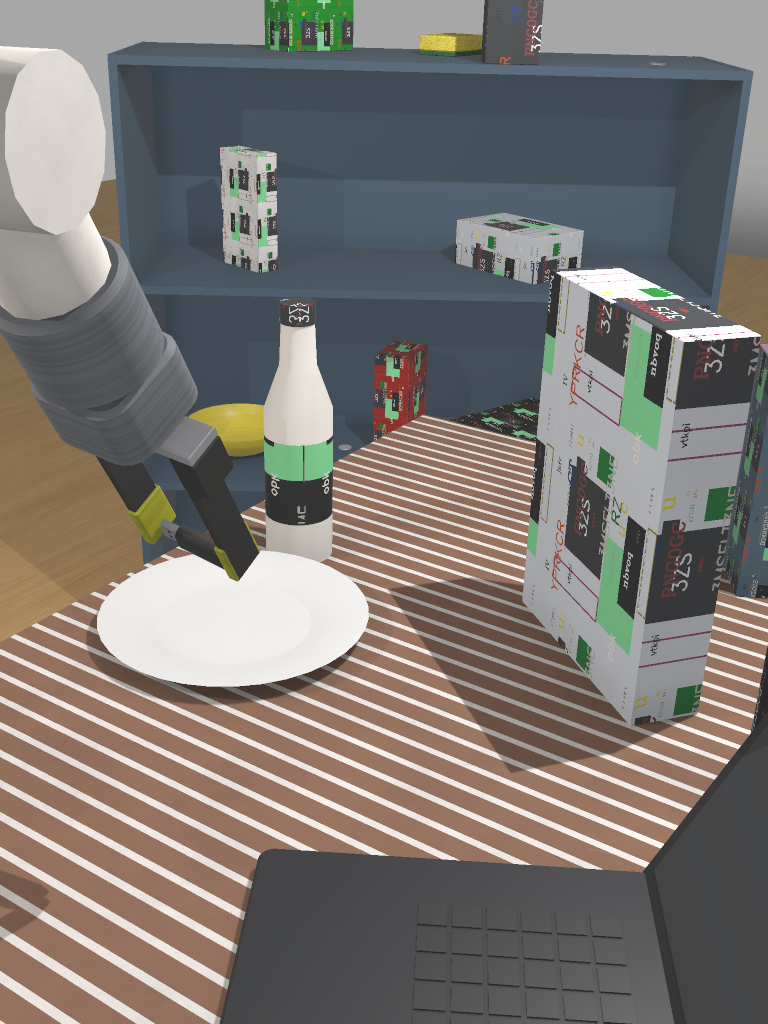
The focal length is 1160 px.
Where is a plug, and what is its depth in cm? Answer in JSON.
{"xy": [192, 541], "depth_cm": 63.7}
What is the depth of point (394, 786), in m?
0.759
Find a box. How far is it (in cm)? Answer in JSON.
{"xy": [635, 483], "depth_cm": 78.0}
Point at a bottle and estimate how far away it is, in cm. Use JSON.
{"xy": [298, 442], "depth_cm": 98.2}
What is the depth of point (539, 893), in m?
0.658
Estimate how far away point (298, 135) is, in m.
1.905
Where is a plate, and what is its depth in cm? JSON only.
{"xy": [232, 620], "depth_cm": 93.6}
